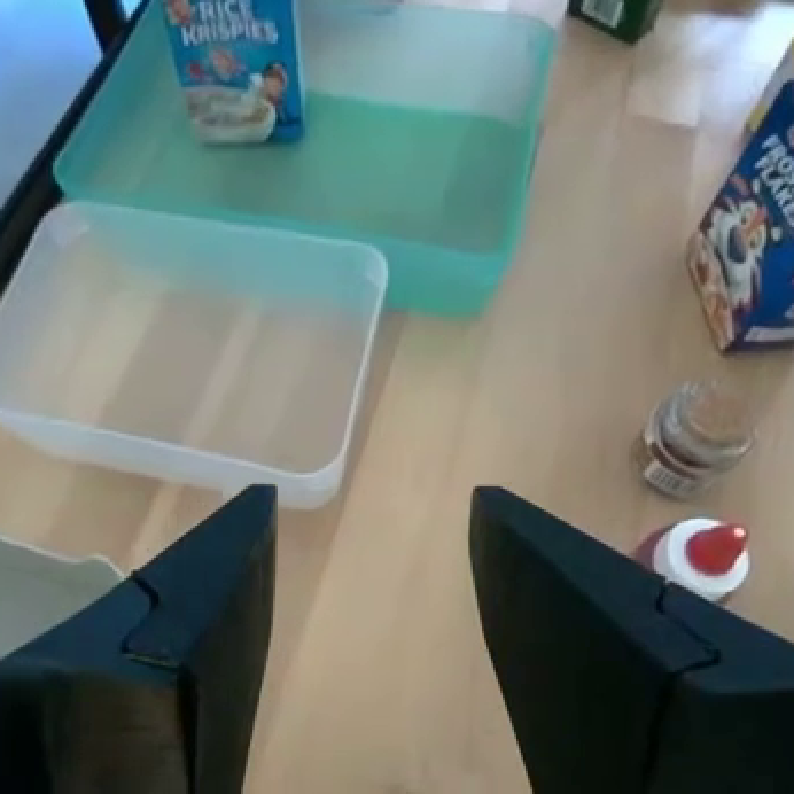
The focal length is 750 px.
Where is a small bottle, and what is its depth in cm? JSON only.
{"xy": [696, 554], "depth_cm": 25.4}
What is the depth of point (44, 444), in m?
0.376
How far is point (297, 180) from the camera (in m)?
0.480
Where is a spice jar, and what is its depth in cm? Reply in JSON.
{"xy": [696, 439], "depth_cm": 32.2}
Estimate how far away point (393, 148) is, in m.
0.488
